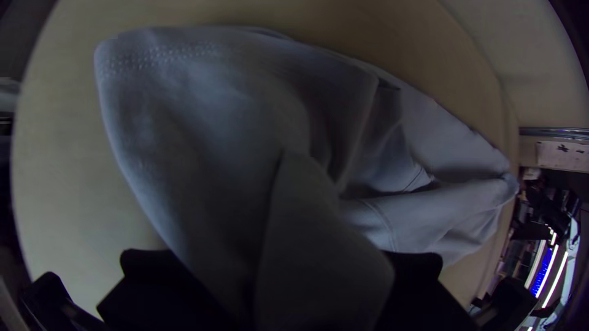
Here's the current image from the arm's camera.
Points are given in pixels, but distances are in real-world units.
Distance between the spot at pixel (113, 187) and the spot at pixel (126, 28) please
A rough figure will do. -> 4 inches.
Distance between the spot at pixel (194, 11) and the spot at pixel (373, 148) please
A rough figure will do. -> 6 inches.
Distance between the spot at pixel (393, 96) and the spot at pixel (248, 43) please
A rough figure will do. -> 4 inches.
the depth at the spot at pixel (126, 28)? A rough figure will do. -> 4 inches.
How far away from the viewer does the spot at pixel (248, 43) sit? A rough figure will do. -> 4 inches.
i need the depth for the spot at pixel (373, 148)
A rough figure will do. -> 5 inches.
Camera distance of the spot at pixel (113, 187)? A rough figure will do. -> 4 inches.
Work out how far the spot at pixel (411, 211) is from the camera's viewpoint. A rough figure will do. -> 5 inches.
